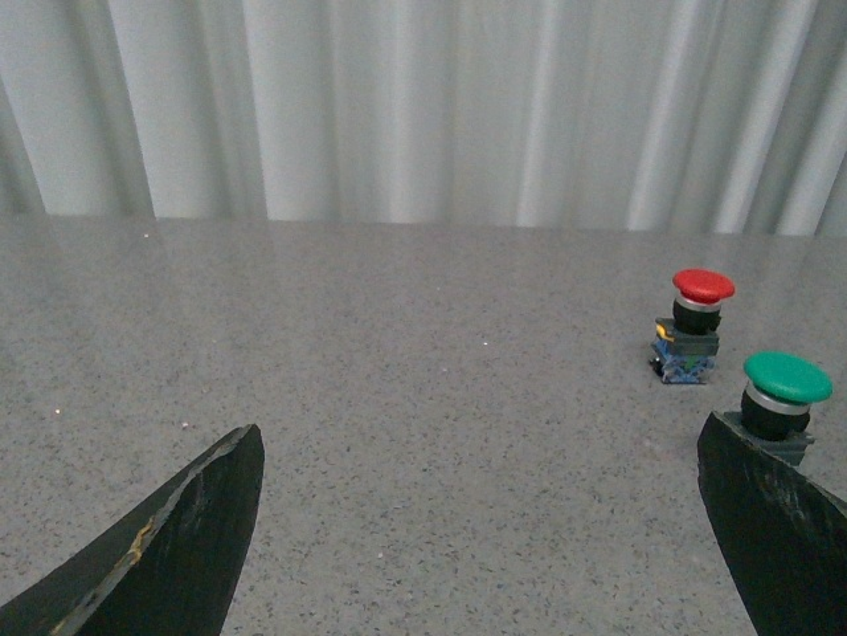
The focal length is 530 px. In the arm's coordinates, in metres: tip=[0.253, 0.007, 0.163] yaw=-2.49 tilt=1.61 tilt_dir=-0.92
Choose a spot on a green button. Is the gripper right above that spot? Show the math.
Green button: pixel (789, 378)
Going straight down, the gripper lands: below the image
Gap right in the image ~ 0.174 m
Gap up in the image ~ 0.137 m
Image right, in the arm's axes = (cos(yaw), sin(yaw)) = (cos(-2.49), sin(-2.49)) = (-0.795, -0.606)
Image up, in the arm's axes = (-sin(yaw), cos(yaw)) = (0.606, -0.795)
Move = gap right * image right + gap up * image up = 0.174 * (-0.795, -0.606) + 0.137 * (0.606, -0.795) = (-0.055, -0.214) m
Goal = tip + move = (0.253, 0.007) + (-0.055, -0.214) = (0.198, -0.207) m
Length of the move = sqrt((-0.055)**2 + (-0.214)**2) = 0.221 m
Lined up (within 0.02 m)? 0.221 >= 0.02, so no
